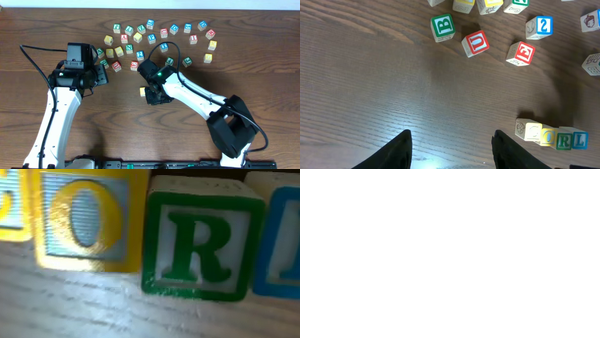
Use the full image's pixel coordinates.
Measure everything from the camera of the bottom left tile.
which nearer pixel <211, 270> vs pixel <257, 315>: pixel <211, 270>
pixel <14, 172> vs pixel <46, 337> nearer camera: pixel <14, 172>
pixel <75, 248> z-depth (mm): 91
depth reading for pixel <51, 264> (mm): 93
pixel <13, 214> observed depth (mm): 89
